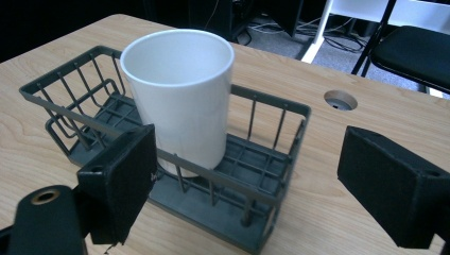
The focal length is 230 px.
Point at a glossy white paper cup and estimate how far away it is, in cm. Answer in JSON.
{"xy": [177, 61], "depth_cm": 18.8}
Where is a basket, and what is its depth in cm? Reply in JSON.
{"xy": [227, 200], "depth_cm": 20.8}
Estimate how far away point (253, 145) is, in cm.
24.2
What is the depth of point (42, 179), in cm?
25.0
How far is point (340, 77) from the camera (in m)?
0.40
